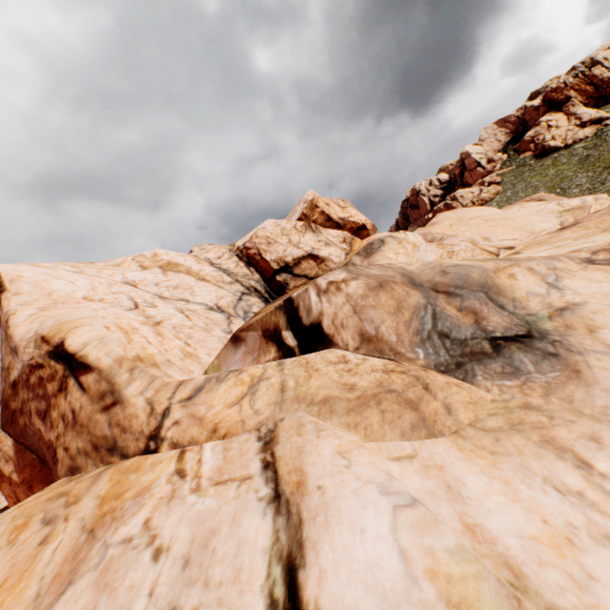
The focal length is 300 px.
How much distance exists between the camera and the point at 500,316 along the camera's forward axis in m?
9.02

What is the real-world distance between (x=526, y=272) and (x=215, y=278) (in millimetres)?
16281

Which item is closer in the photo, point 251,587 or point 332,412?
point 251,587

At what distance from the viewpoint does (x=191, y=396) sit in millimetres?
7469

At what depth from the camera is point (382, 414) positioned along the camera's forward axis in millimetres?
6855

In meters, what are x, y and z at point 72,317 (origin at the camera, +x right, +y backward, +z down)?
(-7.57, -9.95, 0.42)

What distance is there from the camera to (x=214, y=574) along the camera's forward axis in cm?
382

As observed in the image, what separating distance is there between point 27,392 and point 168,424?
5458mm

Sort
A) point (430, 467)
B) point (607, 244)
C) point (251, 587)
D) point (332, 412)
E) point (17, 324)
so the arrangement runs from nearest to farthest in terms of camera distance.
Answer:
point (251, 587), point (430, 467), point (332, 412), point (17, 324), point (607, 244)

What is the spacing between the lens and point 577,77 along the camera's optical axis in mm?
62375

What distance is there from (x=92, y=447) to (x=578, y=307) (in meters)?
13.7

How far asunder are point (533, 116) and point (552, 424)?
89784 millimetres

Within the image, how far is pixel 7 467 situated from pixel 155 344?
48.2 feet

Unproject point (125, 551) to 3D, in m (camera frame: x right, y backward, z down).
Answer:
(-2.68, -4.55, 3.67)

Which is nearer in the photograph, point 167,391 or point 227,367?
point 167,391

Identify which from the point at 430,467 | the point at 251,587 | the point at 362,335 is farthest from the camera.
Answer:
the point at 362,335

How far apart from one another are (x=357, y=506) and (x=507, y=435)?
161 inches

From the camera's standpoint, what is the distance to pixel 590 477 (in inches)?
202

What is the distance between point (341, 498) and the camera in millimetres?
4121

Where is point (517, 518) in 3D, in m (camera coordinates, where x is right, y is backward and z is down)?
(3.27, -4.70, 3.28)

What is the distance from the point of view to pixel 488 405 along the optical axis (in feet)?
22.7

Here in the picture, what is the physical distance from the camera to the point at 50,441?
28.3ft

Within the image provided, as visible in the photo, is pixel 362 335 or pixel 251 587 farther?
pixel 362 335
